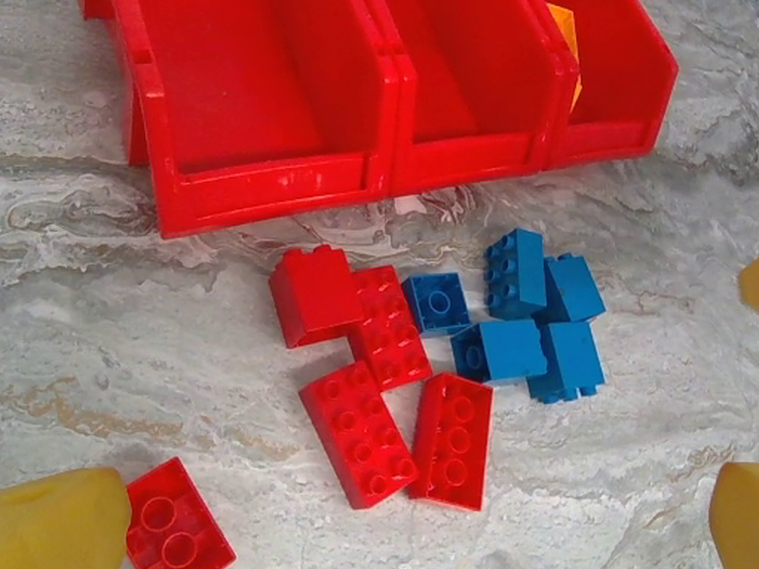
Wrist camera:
how long the red lego at <452, 434> is?
Maybe 6.2 cm.

Which is further off, the red lego at <452, 434> or the red plastic brick at <178, 547>?
The red lego, by depth.

is the red lego at <452, 434> thinner than 2 cm across
no

Calculate the distance from the red lego at <452, 434> to the bright red plastic tray at <314, 64>.
22.2 cm or so.

